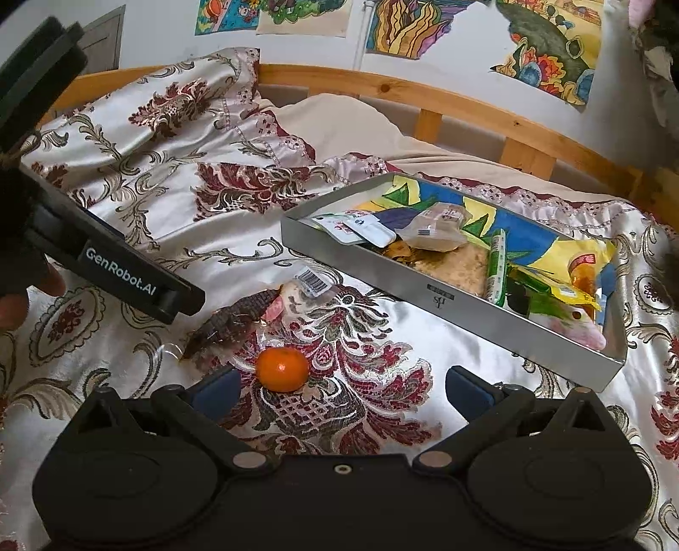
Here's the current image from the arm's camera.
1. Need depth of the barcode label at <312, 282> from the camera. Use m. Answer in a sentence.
In this image, the depth of the barcode label at <312, 282> is roughly 0.246 m.
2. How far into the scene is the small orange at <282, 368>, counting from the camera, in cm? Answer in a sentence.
The range from the camera to the small orange at <282, 368> is 18.8 cm.
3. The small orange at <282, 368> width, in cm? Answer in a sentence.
Edge to edge, the small orange at <282, 368> spans 3.5 cm.
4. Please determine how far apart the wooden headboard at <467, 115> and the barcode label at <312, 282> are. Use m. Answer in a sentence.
Measured point to point, the wooden headboard at <467, 115> and the barcode label at <312, 282> are 0.533 m apart.
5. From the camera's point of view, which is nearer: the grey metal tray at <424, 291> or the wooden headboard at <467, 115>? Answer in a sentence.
Comparing the grey metal tray at <424, 291> with the wooden headboard at <467, 115>, the nearer to the camera is the grey metal tray.
